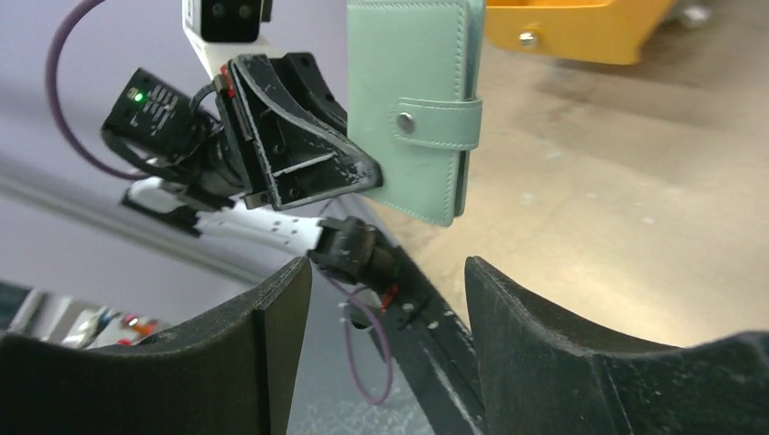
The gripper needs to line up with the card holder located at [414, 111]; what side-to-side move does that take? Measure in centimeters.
Right by 1.2 centimetres
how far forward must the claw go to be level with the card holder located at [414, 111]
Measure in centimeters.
7.0 centimetres
